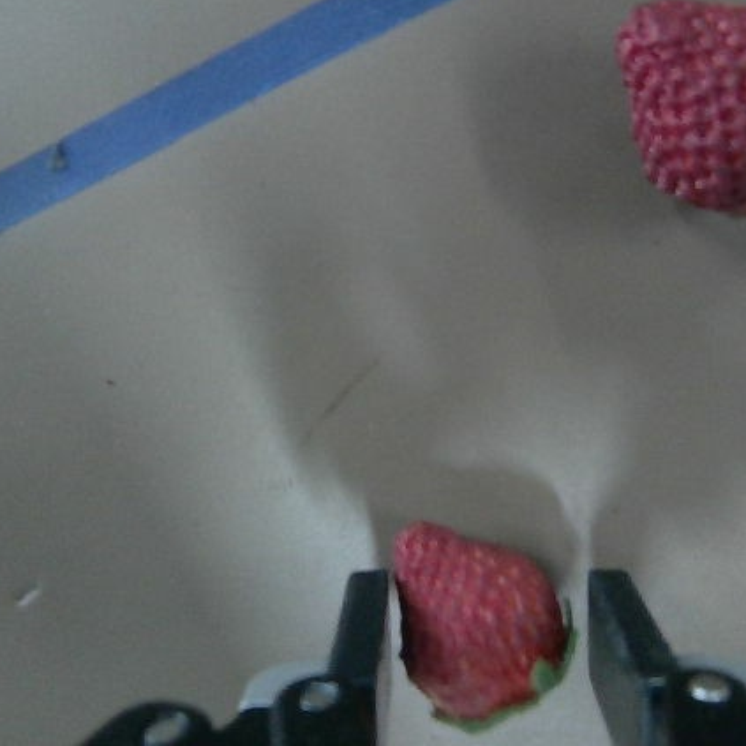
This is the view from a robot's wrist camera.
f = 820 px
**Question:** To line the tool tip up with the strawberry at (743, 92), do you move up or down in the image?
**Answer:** up

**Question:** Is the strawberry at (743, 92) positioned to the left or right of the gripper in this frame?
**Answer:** right

